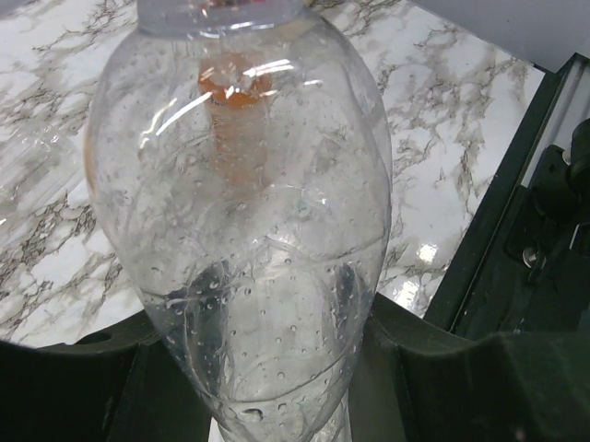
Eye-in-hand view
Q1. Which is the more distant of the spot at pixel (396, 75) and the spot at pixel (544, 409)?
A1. spot at pixel (396, 75)

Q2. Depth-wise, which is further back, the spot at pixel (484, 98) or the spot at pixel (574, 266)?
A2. spot at pixel (484, 98)

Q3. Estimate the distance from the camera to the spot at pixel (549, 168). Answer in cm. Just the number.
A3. 49.2

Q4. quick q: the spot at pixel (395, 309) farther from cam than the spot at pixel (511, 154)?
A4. nope

